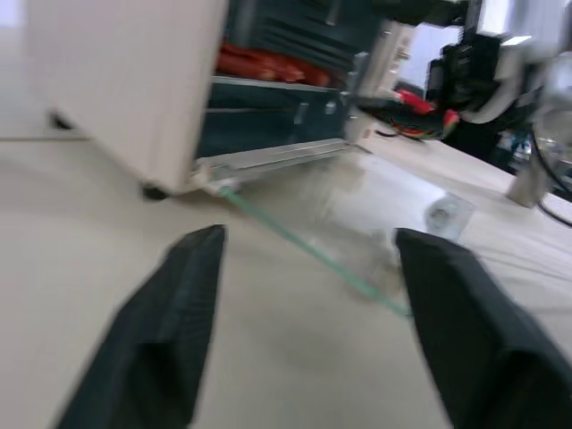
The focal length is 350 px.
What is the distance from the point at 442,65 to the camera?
0.278 m

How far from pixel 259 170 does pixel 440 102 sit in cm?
16.5

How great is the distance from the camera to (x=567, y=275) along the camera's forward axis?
350 millimetres

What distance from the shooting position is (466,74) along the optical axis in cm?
26.2

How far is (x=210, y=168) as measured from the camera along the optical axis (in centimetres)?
21.3

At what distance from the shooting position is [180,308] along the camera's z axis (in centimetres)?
6.4

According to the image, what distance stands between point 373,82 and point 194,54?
29.0 cm

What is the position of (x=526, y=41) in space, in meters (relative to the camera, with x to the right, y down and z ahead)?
(0.168, -0.122, 0.242)

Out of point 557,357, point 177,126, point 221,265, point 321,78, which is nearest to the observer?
point 557,357

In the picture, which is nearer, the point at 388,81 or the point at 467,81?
the point at 467,81

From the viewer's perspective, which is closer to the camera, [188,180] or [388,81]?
[188,180]

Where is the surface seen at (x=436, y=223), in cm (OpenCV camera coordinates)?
(14.7, 0.8, 34.1)

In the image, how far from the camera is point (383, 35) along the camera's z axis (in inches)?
15.36

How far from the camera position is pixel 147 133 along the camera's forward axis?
0.699ft

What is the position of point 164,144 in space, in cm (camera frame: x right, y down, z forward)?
(-7.2, -4.2, 20.8)

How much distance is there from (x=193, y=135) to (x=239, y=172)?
0.126 ft

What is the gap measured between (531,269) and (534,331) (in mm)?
341

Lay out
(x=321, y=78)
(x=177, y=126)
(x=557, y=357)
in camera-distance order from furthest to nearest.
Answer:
(x=321, y=78) > (x=177, y=126) > (x=557, y=357)

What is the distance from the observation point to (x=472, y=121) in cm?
28.3

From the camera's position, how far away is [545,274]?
337 mm

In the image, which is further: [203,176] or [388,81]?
[388,81]

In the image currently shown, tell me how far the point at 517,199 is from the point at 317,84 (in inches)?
14.67

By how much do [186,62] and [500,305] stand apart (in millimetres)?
179
